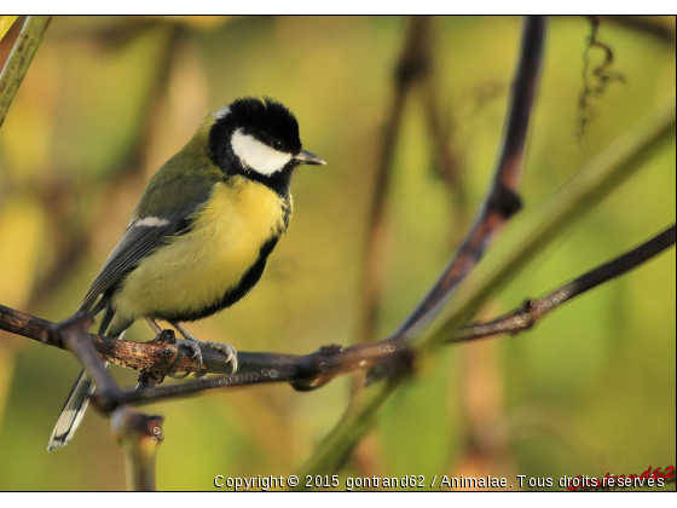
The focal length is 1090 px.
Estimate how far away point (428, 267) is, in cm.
34.6
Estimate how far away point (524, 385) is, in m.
0.314
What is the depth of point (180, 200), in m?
0.335
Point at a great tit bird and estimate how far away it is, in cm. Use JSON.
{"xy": [198, 231], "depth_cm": 32.4}
